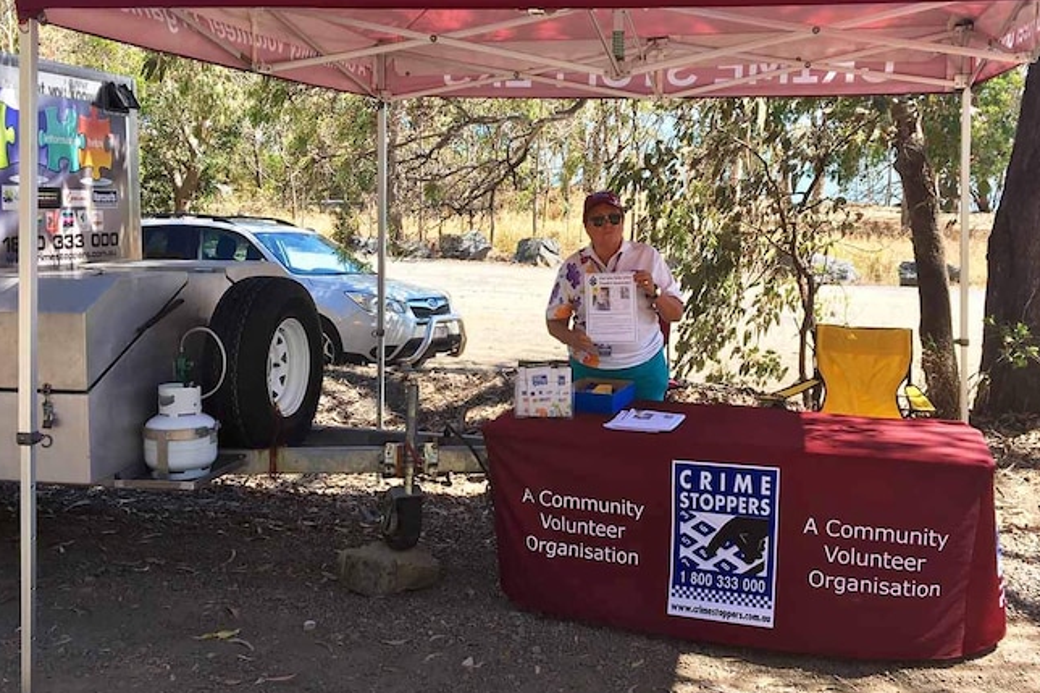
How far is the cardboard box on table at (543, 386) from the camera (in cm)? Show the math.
Edge pixels: (514, 389), (573, 389)
Real size ≈ 23.5 cm
Size in pixels = 573 - 514 = 59 px
Focal length ≈ 1120 px
Depth = focal length × real size / size in pixels = 1120 × 23.5 / 59 = 446.1 cm
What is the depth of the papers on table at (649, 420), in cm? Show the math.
Edge pixels: (603, 425), (685, 416)
Real size ≈ 31.8 cm
Size in pixels = √((685 - 603)² + (425 - 416)²) = 82 px
Depth = focal length × real size / size in pixels = 1120 × 31.8 / 82 = 434.3 cm
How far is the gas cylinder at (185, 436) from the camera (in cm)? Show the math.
Edge pixels: (179, 382), (179, 480)
Real size ≈ 37.0 cm
Size in pixels = 480 - 382 = 98 px
Depth = focal length × real size / size in pixels = 1120 × 37.0 / 98 = 422.9 cm
